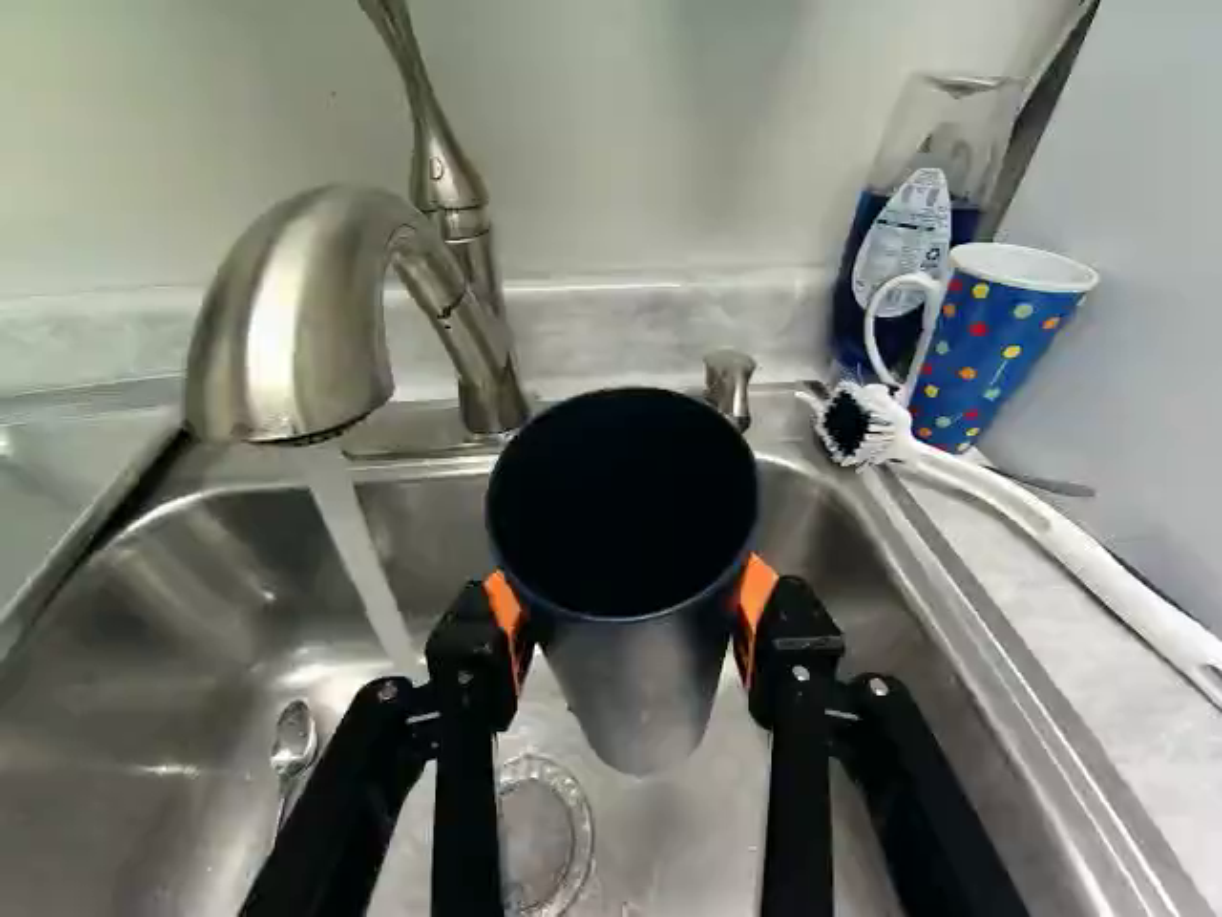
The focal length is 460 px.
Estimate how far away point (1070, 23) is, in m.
0.295
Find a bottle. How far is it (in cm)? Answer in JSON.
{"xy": [951, 119], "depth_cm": 30.9}
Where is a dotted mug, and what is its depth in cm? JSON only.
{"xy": [1007, 297], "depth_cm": 28.6}
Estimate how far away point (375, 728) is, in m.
0.110
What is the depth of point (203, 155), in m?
0.328
